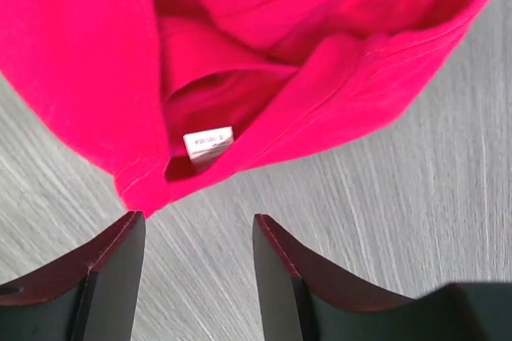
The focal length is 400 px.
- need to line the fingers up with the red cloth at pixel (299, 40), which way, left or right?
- Easy: right.
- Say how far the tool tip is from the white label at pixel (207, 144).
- I estimate 6.5 cm.
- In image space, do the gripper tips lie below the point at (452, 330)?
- No.
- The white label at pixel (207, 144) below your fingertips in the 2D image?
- No.
